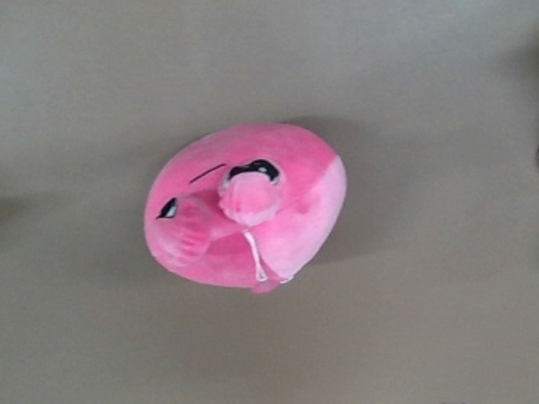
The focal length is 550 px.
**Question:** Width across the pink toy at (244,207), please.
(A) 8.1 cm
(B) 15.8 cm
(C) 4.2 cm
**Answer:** B

